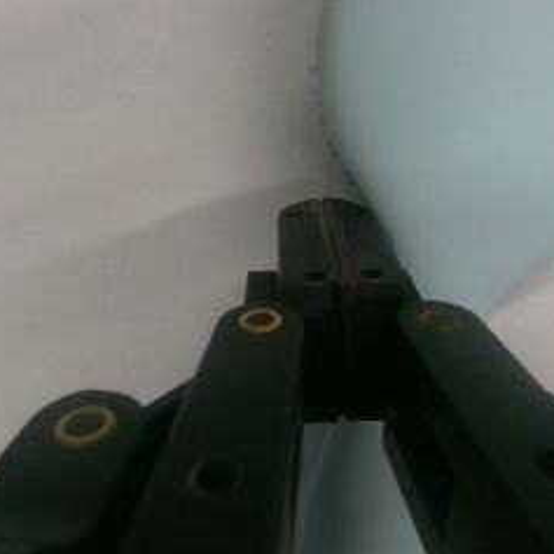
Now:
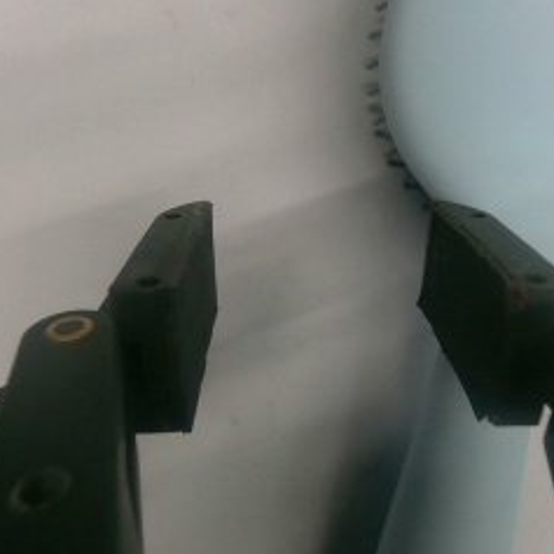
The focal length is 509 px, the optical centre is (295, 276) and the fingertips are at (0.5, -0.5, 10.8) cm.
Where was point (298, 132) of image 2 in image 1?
[242, 147]
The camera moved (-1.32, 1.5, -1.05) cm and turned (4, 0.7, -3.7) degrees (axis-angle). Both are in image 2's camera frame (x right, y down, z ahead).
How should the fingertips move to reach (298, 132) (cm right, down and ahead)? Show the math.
Same point in image 1: (242, 147)
Lens distortion: small
Corrected for the turn = (242, 147) rotated by (-4, -0.7, 3.7) degrees = (244, 181)
Disparity in x = 244 − 298 = -54 px
Pixels from centre = 244 − 295 = -51 px
Depth = (focal length × move right − pixels from centre × move ahead) ÷ disparity = (509 × (-1.32) − (-51) × (-1.05)) ÷ (-54) = (-671.88 − 53.55) ÷ (-54) = -725.43 ÷ (-54) = 13.4 cm
Right of the camera = (x − centre x) × depth ÷ focal length = (298 − 295) × 13.4 ÷ 509 = 0.1 cm
Down from the camera = (y − centre y) × depth ÷ focal length = (132 − 276) × 13.4 ÷ 509 = -3.8 cm
From the fingertips = (right, down, depth) − fingertips = (0.1, -3.8, 13.4) − (0.5, -0.5, 10.8) = (-0.4, -3.3, 2.6) cm
Between the fingers? no
